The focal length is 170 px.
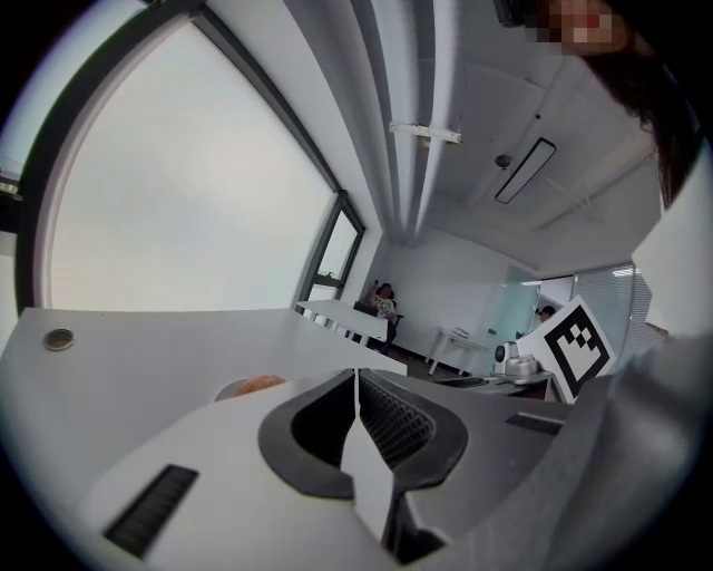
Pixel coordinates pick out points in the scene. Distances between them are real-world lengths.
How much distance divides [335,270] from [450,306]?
220.4cm

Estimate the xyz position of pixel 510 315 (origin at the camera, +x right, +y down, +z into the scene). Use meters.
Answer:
(2.942, 0.575, 2.542)

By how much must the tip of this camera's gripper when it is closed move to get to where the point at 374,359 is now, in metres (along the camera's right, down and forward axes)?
(0.058, 0.224, 0.483)

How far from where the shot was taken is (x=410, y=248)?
10.169ft

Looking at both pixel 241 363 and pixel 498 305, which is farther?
pixel 498 305

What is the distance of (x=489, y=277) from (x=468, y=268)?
1.533ft

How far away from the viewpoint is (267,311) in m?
0.662

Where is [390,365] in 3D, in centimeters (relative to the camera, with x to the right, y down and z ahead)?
(12.3, 29.8, 58.3)

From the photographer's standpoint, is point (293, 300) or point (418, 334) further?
point (418, 334)

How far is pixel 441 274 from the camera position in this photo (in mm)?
2945

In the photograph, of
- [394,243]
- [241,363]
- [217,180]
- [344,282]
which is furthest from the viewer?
[394,243]

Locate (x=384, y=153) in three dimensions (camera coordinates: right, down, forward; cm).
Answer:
(21.6, -102.8, 110.8)

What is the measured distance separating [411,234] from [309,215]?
1.882m

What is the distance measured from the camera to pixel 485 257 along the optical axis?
2777 millimetres

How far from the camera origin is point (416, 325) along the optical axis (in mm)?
2963

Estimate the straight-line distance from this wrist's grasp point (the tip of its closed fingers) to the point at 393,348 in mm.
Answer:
3202

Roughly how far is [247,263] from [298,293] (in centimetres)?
61.6

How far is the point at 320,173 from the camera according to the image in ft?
3.895

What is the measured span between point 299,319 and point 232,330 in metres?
0.335

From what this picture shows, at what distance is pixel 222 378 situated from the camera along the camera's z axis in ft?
0.774

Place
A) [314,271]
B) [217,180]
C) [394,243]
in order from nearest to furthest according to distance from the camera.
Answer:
[217,180] → [314,271] → [394,243]

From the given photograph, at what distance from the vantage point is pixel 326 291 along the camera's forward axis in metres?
2.081

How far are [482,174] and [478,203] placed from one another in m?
1.016

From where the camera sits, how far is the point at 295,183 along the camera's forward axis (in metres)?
1.017

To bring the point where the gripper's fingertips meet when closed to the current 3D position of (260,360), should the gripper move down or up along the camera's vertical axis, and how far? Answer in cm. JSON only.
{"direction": "down", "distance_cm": 12.4}

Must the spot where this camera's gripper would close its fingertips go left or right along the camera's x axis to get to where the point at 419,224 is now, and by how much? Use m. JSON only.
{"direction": "right", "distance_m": 0.827}
